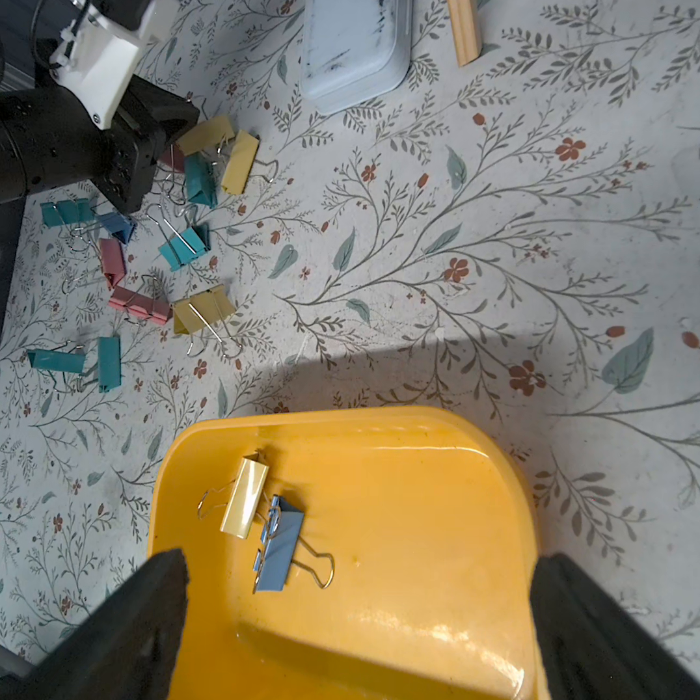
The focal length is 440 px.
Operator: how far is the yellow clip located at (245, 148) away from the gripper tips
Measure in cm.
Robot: 38.8 cm
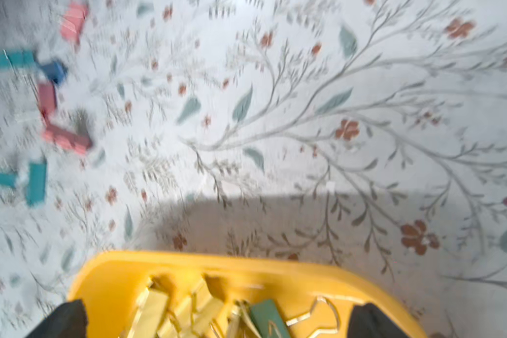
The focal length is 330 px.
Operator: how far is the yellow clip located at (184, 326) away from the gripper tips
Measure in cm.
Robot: 16.6 cm
